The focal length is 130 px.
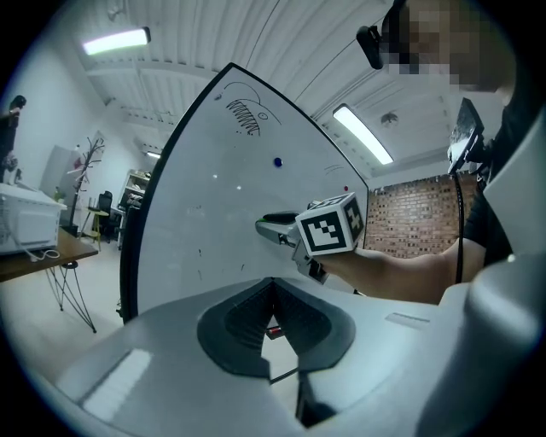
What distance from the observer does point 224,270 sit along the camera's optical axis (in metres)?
0.303

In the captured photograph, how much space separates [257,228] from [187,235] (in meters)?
0.159

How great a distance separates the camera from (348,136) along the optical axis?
5.753ft

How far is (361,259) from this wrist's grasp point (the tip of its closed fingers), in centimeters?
15.5

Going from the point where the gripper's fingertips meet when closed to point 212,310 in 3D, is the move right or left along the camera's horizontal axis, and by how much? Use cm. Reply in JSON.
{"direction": "left", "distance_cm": 4.0}

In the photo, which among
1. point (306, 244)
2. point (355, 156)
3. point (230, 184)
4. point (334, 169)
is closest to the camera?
point (306, 244)

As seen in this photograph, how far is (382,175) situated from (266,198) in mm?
2909

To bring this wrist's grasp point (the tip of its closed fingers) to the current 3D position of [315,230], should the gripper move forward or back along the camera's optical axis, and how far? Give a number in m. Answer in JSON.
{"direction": "forward", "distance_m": 0.061}

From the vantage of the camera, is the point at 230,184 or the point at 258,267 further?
the point at 258,267

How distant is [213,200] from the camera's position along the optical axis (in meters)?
0.290

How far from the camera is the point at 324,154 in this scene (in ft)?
1.844

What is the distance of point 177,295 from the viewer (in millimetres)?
232

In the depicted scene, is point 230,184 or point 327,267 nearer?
point 327,267

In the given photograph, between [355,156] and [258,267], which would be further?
[355,156]

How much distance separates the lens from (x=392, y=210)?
180.5 centimetres

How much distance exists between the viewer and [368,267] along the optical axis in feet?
0.578

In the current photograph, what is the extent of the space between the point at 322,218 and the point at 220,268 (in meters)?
0.270

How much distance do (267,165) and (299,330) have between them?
1.278 feet

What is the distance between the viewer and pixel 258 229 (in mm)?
270

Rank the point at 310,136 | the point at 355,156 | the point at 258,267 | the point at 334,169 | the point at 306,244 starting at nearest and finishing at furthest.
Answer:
the point at 306,244 < the point at 258,267 < the point at 310,136 < the point at 334,169 < the point at 355,156

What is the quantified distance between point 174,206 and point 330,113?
2.126 m

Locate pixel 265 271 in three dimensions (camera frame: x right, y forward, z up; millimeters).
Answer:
(-25, 371, -165)

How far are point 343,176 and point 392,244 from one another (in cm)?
201.3

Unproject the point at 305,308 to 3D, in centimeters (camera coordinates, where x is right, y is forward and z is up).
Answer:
(1.8, 6.3, -5.2)

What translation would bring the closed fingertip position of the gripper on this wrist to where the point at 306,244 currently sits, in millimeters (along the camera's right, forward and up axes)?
(41, 75, 13)

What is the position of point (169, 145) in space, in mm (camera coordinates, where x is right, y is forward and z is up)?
(-238, 223, 164)

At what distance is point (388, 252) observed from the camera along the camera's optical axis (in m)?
1.716
